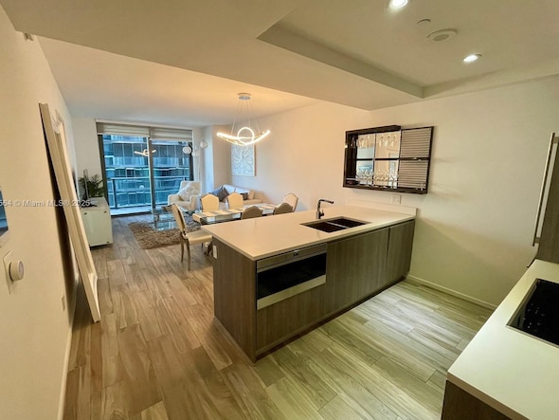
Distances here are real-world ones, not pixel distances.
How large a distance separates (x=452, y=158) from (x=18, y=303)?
3835mm

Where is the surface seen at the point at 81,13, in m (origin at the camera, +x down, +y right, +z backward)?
(-1.04, -1.04, -1.21)

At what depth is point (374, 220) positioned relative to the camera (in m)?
2.92

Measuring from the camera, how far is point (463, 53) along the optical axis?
206 cm

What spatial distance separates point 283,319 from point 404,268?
2115 mm

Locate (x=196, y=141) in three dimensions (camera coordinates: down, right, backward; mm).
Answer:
(-2268, -2752, -7822)

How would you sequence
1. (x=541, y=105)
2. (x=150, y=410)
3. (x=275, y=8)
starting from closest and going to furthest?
(x=275, y=8), (x=150, y=410), (x=541, y=105)

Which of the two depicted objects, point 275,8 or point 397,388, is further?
point 397,388

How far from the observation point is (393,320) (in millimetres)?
2573

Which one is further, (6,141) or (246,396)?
(246,396)

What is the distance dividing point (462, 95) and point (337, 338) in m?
2.96

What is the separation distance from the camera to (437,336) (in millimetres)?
2384

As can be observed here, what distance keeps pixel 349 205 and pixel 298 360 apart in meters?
2.58

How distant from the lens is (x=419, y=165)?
3.13 meters

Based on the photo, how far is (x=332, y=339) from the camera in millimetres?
2273

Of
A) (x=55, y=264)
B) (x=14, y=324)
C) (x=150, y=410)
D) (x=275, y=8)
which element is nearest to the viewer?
(x=14, y=324)

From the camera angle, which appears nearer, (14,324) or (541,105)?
(14,324)

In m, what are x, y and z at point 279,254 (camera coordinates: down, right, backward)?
(0.34, 0.00, -1.90)

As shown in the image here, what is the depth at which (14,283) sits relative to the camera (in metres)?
1.00

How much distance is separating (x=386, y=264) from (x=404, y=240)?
48cm

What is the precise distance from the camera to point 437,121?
2980 mm

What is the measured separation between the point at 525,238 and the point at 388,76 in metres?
2.17

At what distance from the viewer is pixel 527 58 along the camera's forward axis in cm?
212
